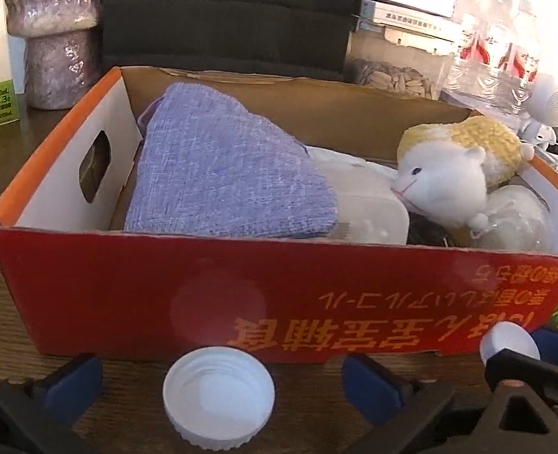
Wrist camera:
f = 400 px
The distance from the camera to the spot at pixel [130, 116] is 30.8 cm.
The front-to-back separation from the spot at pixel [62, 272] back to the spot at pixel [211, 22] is 25.4 cm.
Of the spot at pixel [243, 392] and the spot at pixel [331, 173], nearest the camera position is the spot at pixel [243, 392].
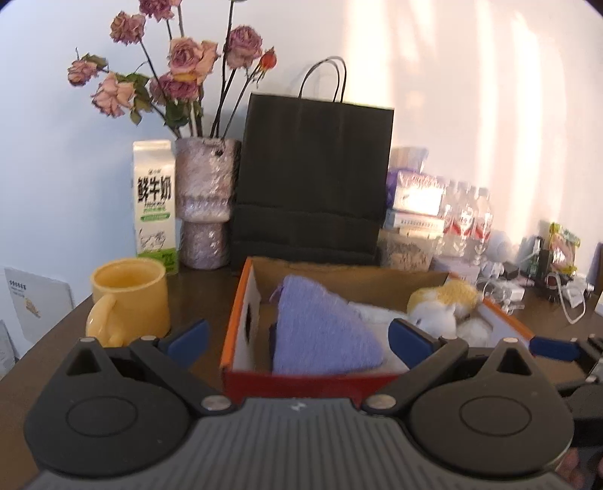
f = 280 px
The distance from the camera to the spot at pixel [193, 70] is 32.3 cm.
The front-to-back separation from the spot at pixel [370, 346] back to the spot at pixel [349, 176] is 23.1 cm.
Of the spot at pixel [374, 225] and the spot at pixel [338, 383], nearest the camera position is the spot at pixel [338, 383].
